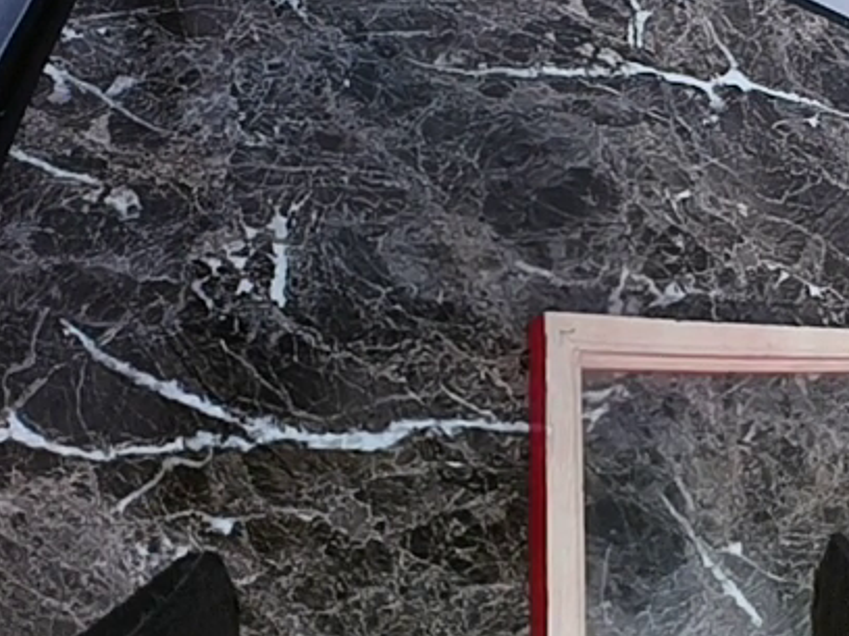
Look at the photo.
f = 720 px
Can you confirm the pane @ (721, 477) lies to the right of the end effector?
Yep

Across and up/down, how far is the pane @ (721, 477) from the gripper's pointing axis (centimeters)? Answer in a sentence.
Move the gripper 9.3 cm to the right and 14.5 cm down.

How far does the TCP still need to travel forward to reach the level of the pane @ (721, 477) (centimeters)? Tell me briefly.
16.9 cm or so.

